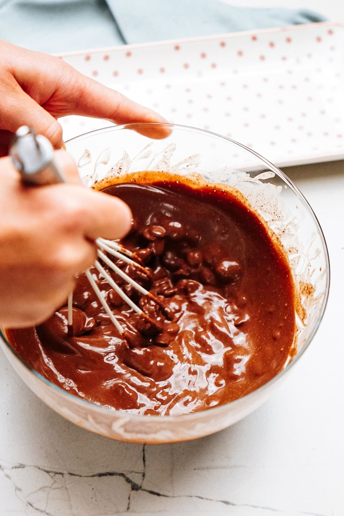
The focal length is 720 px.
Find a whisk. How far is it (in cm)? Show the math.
Location: (48, 173)
Edge pixels: (17, 130), (154, 325)
Span in pixels = √((154 − 17)² + (325 − 130)²) = 238 px
Actual span ≈ 13.5 cm
Depth = focal length × actual span ÷ span in pixels = 720 × 13.5 ÷ 238 = 40.8 cm
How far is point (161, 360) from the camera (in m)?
0.594
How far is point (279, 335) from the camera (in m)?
0.608
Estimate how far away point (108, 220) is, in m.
0.440
